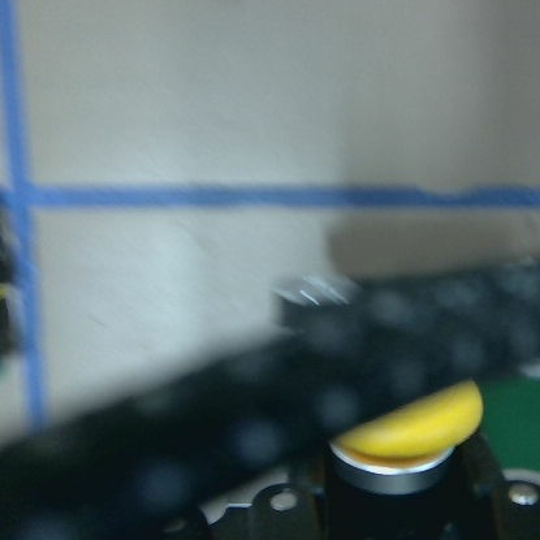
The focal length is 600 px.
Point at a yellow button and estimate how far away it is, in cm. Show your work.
Location: (439, 422)
Edges: (403, 408), (424, 456)
Apparent size = sqrt((424 - 403)^2 + (456 - 408)^2) = 52 px
Real size: about 1.1 cm
Depth = focal length * real size / apparent size = 600 * 1.1 / 52 = 12.7 cm
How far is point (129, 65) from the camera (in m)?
0.26
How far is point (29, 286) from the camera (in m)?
0.28
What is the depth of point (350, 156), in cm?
25.8
